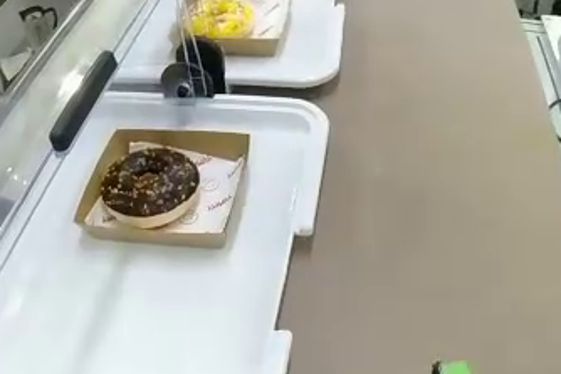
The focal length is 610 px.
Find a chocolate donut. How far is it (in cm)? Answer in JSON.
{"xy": [150, 188], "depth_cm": 54.1}
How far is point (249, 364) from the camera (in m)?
0.45
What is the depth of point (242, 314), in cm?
48.3
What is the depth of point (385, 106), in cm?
64.8
